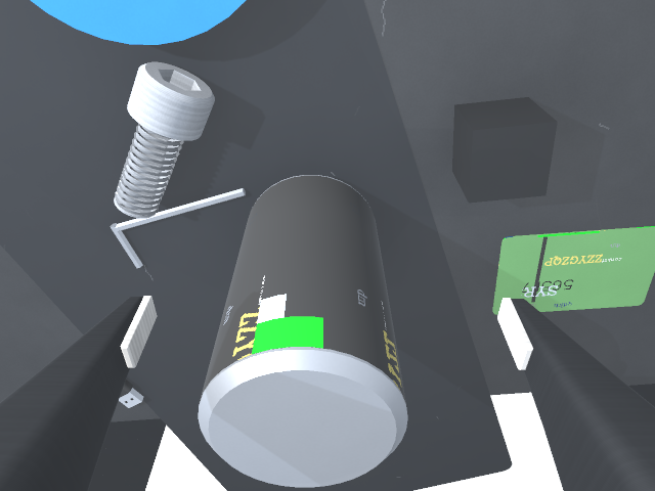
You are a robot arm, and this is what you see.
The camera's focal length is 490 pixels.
Relative to where the hand is now, is the block left or right?
(A) left (B) right
Answer: B
Which way is the bolt from the fingertips, left or right, and how far?
(A) 6.6cm to the right (B) 6.6cm to the left
Answer: B
Are the gripper fingertips closer than 7cm to the hex key?
(A) No (B) Yes
Answer: A
Is the card right of the gripper or left of it?
(A) right (B) left
Answer: A
Straight-line distance, gripper fingertips to the spot at pixel x=628, y=320?
(A) 89.0cm (B) 23.8cm (C) 46.0cm (D) 172.3cm
Answer: B
Camera view: the spot at pixel x=394, y=106 left or right of the gripper?
(A) right (B) left
Answer: A
